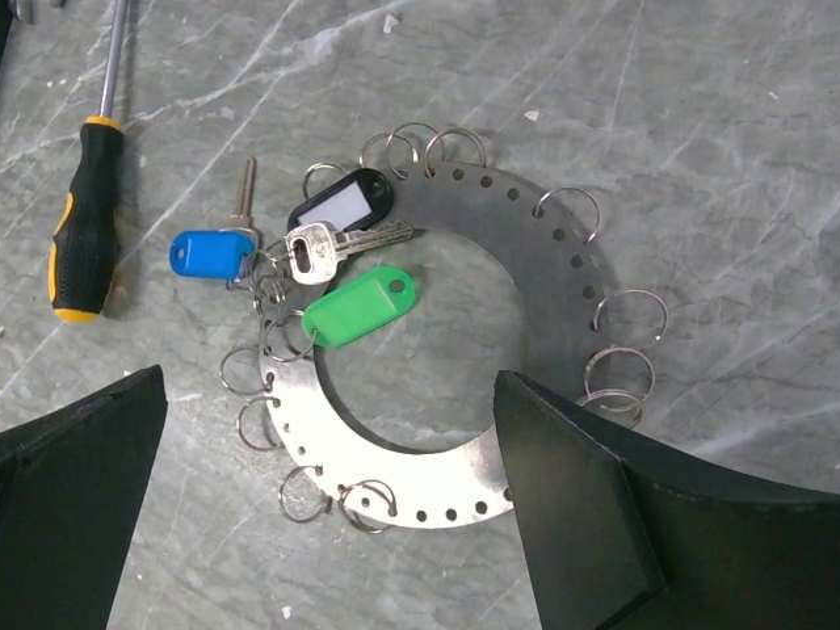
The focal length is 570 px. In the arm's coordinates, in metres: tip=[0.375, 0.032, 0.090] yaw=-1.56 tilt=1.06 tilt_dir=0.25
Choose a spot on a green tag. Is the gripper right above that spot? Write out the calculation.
Green tag: at (358, 306)
Going straight down, the gripper lands at: (419, 385)
Gap right in the image ≈ -0.022 m
Gap up in the image ≈ 0.031 m
Image right, in the arm's axes = (cos(yaw), sin(yaw)) = (cos(-1.56), sin(-1.56)) = (0.011, -1.000)
Image up, in the arm's axes = (-sin(yaw), cos(yaw)) = (1.000, 0.011)
Move = gap right · image right + gap up · image up = -0.022 · (0.011, -1.000) + 0.031 · (1.000, 0.011) = (0.031, 0.022) m
New position = tip + move = (0.375, 0.032) + (0.031, 0.022) = (0.406, 0.054) m
Length of the move = √(0.031² + 0.022²) = 0.038 m
Lined up (within 0.02 m)? 0.038 ≥ 0.02, so no
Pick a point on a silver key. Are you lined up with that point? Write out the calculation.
Silver key: at (316, 250)
Going straight down, the gripper lands at: (419, 385)
Gap right in the image ≈ -0.040 m
Gap up in the image ≈ 0.055 m
Image right, in the arm's axes = (cos(yaw), sin(yaw)) = (cos(-1.56), sin(-1.56)) = (0.011, -1.000)
Image up, in the arm's axes = (-sin(yaw), cos(yaw)) = (1.000, 0.011)
Move = gap right · image right + gap up · image up = -0.040 · (0.011, -1.000) + 0.055 · (1.000, 0.011) = (0.055, 0.041) m
New position = tip + move = (0.375, 0.032) + (0.055, 0.041) = (0.430, 0.073) m
Length of the move = √(0.055² + 0.041²) = 0.069 m
Lined up (within 0.02 m)? 0.069 ≥ 0.02, so no
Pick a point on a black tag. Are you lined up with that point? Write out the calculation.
Black tag: at (343, 204)
Going straight down, the gripper lands at: (419, 385)
Gap right in the image ≈ -0.028 m
Gap up in the image ≈ 0.073 m
Image right, in the arm's axes = (cos(yaw), sin(yaw)) = (cos(-1.56), sin(-1.56)) = (0.011, -1.000)
Image up, in the arm's axes = (-sin(yaw), cos(yaw)) = (1.000, 0.011)
Move = gap right · image right + gap up · image up = -0.028 · (0.011, -1.000) + 0.073 · (1.000, 0.011) = (0.073, 0.029) m
New position = tip + move = (0.375, 0.032) + (0.073, 0.029) = (0.448, 0.061) m
Length of the move = √(0.073² + 0.029²) = 0.079 m
Lined up (within 0.02 m)? 0.079 ≥ 0.02, so no
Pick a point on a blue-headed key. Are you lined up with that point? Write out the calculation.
Blue-headed key: at (211, 253)
Going straight down, the gripper lands at: (419, 385)
Gap right in the image ≈ -0.093 m
Gap up in the image ≈ 0.059 m
Image right, in the arm's axes = (cos(yaw), sin(yaw)) = (cos(-1.56), sin(-1.56)) = (0.011, -1.000)
Image up, in the arm's axes = (-sin(yaw), cos(yaw)) = (1.000, 0.011)
Move = gap right · image right + gap up · image up = -0.093 · (0.011, -1.000) + 0.059 · (1.000, 0.011) = (0.058, 0.094) m
New position = tip + move = (0.375, 0.032) + (0.058, 0.094) = (0.433, 0.126) m
Length of the move = √(0.058² + 0.094²) = 0.110 m
Lined up (within 0.02 m)? 0.110 ≥ 0.02, so no
